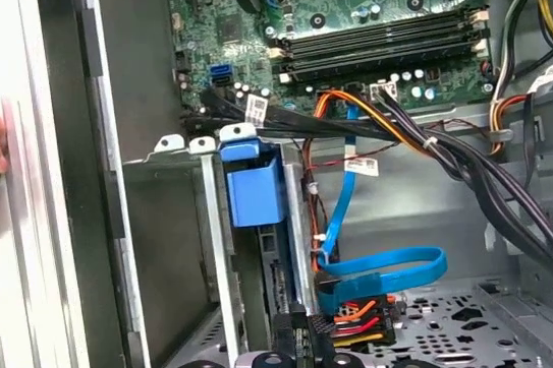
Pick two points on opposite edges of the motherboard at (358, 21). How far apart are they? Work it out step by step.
True size ≈ 24.3 cm
Endpoints: (171, 21), (486, 21)
Apparent size = 486 − 171 = 315 px
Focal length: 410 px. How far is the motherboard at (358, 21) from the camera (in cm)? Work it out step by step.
Distance from the camera = focal length × true size ÷ apparent size = 410 × 24.3 ÷ 315 = 31.6 cm
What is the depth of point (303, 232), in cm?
20.4
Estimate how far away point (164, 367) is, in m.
0.218
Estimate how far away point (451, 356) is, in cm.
22.7
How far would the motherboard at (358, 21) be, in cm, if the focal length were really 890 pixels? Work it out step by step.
Distance from the camera = focal length × true size ÷ apparent size = 890 × 24.3 ÷ 315 = 68.7 cm
